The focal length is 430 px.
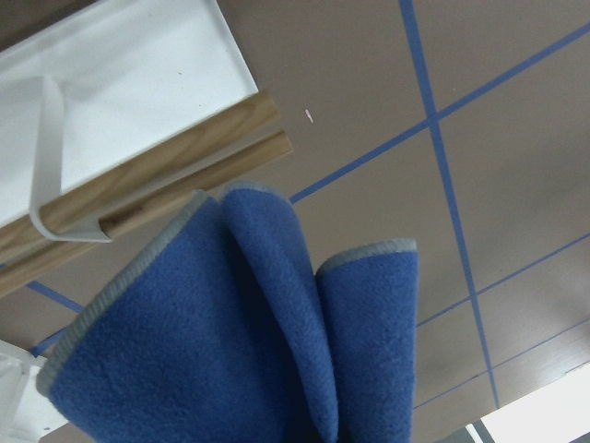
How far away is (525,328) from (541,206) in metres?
0.355

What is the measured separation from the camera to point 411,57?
1.083ft

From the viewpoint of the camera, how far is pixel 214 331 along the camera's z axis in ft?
0.329

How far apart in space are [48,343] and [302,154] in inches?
12.17

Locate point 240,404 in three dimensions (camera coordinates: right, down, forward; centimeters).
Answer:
(-1.3, 4.3, 10.1)

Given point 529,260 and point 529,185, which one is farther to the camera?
point 529,260

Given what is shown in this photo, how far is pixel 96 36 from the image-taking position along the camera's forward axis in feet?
0.828

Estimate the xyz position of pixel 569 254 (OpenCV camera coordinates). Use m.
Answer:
(0.409, 0.045, 0.639)

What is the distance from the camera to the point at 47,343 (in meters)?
0.418

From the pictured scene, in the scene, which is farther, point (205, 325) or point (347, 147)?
point (347, 147)

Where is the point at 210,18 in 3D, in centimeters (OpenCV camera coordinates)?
(-5.2, -12.7, 26.5)

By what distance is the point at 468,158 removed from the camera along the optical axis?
42.7 centimetres

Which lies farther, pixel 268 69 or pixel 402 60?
pixel 402 60

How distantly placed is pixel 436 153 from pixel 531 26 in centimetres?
12.6

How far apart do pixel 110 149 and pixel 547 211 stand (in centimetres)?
51.0

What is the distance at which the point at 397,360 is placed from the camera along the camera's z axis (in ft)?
0.327

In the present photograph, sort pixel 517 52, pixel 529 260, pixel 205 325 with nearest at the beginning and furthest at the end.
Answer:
pixel 205 325, pixel 517 52, pixel 529 260

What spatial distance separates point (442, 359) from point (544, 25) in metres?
0.581

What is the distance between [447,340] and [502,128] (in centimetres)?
41.4

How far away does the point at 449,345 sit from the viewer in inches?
28.69

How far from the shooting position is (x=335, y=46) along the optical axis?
0.305 m

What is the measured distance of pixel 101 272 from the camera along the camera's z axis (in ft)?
1.240

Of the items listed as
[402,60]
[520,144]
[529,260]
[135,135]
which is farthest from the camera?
[529,260]
